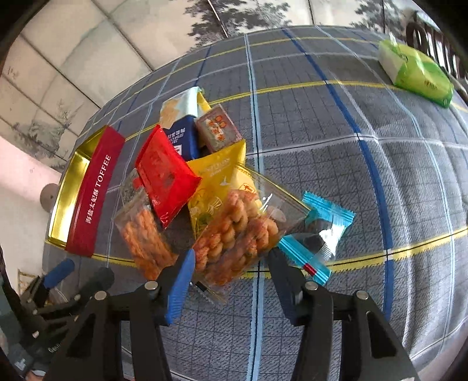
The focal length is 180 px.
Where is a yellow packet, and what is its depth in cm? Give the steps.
Position in the image: (218, 172)
Edges: (194, 194), (253, 181)
Size in the image = sqrt((253 - 194)^2 + (194 - 181)^2) = 60 px
Physical size ≈ 5.0 cm
Distance = focal length * physical size / size in the image = 180 * 5.0 / 60 = 15.0 cm
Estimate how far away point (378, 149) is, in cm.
12.5
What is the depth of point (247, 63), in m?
0.251
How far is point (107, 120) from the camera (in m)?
0.414
